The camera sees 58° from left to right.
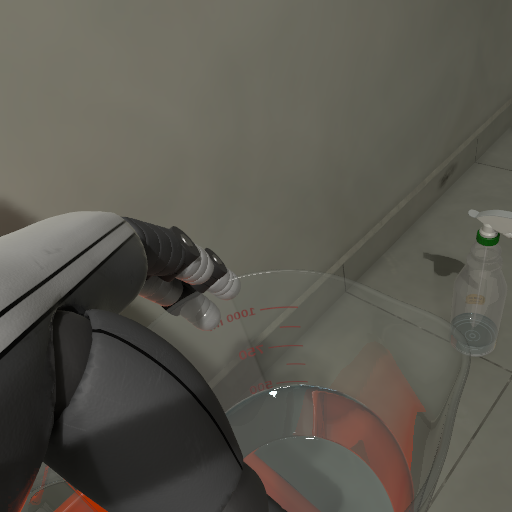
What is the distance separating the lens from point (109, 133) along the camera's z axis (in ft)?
1.711

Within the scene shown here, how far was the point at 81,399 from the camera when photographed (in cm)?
7.7

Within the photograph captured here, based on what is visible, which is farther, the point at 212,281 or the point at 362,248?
the point at 362,248

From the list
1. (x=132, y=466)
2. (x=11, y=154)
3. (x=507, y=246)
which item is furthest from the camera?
(x=507, y=246)

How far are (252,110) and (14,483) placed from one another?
64.3cm

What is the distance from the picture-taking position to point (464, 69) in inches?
42.55

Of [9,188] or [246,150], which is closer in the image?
[9,188]

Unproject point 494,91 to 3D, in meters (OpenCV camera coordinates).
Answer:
(0.641, -0.442, 1.251)

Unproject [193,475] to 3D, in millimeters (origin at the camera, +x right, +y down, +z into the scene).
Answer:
(-11, 40, 84)

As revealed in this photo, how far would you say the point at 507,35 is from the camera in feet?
3.881

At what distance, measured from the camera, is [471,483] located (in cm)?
69.0

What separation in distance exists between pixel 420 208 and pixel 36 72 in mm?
938

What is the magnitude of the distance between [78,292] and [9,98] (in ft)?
1.406

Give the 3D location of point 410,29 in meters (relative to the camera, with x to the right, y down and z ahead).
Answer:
(0.288, -0.422, 0.868)

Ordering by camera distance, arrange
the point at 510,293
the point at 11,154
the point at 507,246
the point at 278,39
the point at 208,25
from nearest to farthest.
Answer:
the point at 11,154, the point at 208,25, the point at 278,39, the point at 510,293, the point at 507,246

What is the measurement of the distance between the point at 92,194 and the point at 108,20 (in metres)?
0.183

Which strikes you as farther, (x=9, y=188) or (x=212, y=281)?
(x=9, y=188)

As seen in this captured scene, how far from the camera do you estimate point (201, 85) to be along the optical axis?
58.5 centimetres

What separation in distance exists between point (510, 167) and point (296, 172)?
781mm

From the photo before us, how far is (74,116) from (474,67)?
99.7 cm

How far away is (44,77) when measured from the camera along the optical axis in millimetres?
454

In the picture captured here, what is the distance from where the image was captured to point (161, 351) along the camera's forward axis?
88mm

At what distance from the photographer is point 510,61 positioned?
1.256m
